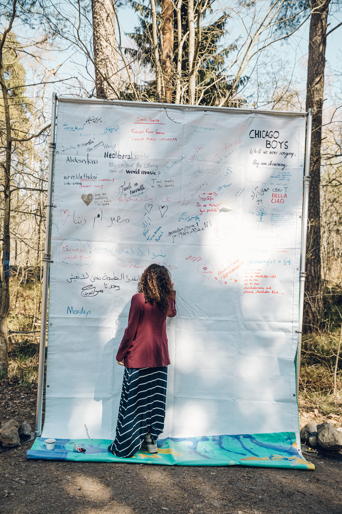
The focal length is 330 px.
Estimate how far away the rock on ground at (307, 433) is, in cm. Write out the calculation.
Opposite edges: (311, 421), (311, 445)
Actual size ≈ 23.9 cm
Size in the image = 445 - 421 = 24 px
Distance = focal length · actual size / size in the image = 330 · 23.9 / 24 = 328.6 cm
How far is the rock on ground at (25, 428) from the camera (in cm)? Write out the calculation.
Opposite edges: (24, 420), (24, 435)
Actual size ≈ 14.1 cm
Size in the image = 435 - 420 = 15 px
Distance = focal length · actual size / size in the image = 330 · 14.1 / 15 = 310.2 cm
